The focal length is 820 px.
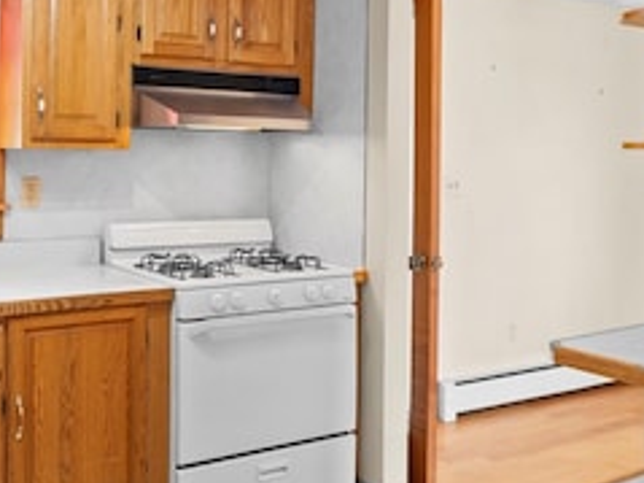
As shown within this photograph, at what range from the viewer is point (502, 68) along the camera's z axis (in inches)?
190

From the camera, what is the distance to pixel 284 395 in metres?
3.03

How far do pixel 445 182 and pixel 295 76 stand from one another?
1.47 meters

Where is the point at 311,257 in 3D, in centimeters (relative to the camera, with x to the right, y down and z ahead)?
(-6, 6, 346)

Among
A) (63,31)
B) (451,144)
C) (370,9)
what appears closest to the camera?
(63,31)

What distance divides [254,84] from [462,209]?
1793 mm

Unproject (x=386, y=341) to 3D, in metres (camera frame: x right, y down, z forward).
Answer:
(0.22, 0.37, 3.27)

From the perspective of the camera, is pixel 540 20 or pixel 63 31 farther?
pixel 540 20

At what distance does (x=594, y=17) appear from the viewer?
524 centimetres

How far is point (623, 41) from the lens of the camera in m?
5.42

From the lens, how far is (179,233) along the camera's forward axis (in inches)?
133

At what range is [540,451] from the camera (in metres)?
4.19

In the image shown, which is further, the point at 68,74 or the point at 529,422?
the point at 529,422

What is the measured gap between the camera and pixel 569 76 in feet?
17.0

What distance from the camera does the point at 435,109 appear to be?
131 inches

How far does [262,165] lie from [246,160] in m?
0.10

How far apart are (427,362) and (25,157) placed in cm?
176

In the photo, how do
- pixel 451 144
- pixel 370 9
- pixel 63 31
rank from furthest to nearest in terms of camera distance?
pixel 451 144 > pixel 370 9 > pixel 63 31

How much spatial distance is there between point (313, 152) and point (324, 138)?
3.5 inches

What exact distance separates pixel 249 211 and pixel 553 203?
222 cm

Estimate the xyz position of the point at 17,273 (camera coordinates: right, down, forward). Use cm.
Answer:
(-111, 12, 288)

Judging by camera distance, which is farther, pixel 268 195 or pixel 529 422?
pixel 529 422

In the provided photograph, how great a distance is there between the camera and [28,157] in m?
3.02
